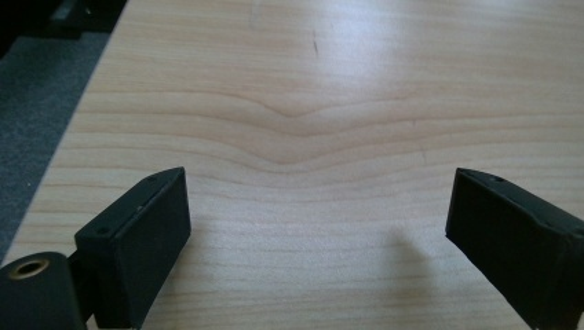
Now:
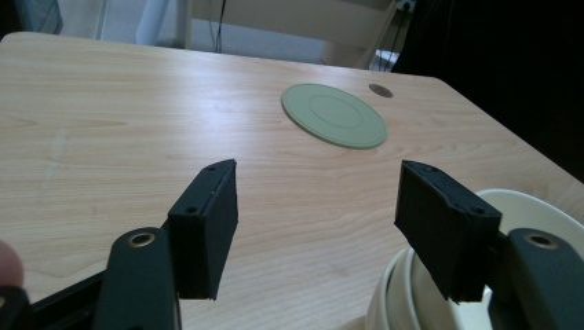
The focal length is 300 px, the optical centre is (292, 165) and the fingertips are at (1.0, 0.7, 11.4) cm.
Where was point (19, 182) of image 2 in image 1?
[230, 3]
